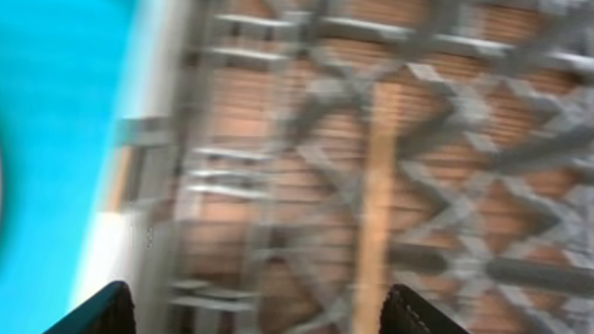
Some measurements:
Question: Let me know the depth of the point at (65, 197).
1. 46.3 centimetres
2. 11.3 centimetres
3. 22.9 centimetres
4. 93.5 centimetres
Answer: 3

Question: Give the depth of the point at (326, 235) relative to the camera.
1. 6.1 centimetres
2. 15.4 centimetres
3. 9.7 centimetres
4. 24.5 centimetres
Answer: 4

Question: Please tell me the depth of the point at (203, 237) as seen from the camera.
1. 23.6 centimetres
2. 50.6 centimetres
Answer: 1

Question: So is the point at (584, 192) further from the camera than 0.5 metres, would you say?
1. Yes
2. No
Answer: 2

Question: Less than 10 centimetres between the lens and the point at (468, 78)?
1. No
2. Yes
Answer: 1

